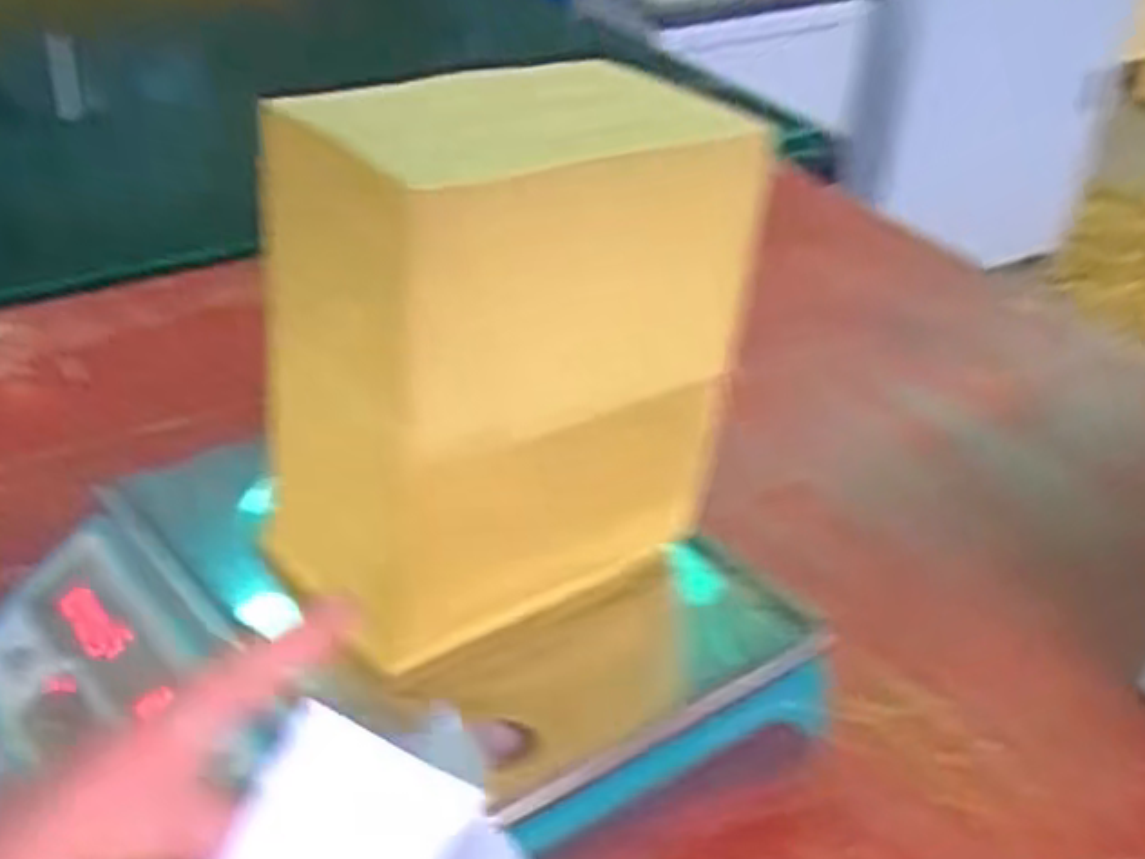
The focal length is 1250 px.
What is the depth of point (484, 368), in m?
0.47
